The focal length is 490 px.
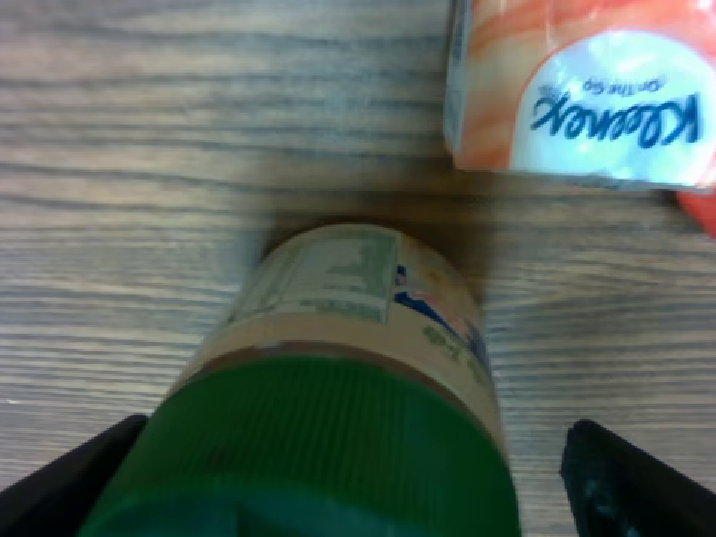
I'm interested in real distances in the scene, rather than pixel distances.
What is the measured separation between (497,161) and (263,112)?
0.194ft

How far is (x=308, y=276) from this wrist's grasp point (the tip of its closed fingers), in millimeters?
35

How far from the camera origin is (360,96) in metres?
0.114

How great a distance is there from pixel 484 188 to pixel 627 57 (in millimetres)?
45

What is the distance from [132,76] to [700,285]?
153mm

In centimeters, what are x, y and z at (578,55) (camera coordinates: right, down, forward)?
(3.8, -3.6, 8.2)

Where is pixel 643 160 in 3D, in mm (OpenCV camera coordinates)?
(53, -20, 87)

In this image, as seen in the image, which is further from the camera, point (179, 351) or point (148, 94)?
point (179, 351)

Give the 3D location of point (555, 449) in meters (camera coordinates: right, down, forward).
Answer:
(0.063, 0.057, 0.151)

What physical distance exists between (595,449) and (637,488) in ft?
0.042

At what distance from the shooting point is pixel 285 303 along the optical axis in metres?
0.089

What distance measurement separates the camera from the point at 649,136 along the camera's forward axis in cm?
8.5

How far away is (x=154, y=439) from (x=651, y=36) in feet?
0.328

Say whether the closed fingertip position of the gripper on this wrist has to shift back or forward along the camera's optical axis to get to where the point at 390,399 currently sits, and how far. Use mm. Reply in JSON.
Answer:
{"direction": "back", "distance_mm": 26}

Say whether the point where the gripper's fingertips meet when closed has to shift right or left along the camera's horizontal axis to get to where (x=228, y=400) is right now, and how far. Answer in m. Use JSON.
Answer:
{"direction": "left", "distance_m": 0.020}

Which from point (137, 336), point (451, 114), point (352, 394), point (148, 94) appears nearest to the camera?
point (352, 394)

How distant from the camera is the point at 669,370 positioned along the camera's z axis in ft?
0.442

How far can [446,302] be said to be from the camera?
0.103 meters

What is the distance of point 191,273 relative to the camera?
0.140m

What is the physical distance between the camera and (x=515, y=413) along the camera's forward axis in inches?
5.81

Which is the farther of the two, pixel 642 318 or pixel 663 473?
pixel 642 318

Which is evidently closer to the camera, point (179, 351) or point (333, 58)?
point (333, 58)

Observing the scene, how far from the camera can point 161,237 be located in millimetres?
137

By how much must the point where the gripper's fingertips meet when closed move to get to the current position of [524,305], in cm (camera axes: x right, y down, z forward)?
(4.4, -2.4, 3.7)

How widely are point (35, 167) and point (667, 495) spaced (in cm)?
15.7

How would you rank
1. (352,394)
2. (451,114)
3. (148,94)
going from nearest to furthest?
(352,394) → (451,114) → (148,94)

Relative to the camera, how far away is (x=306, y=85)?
11.5 cm
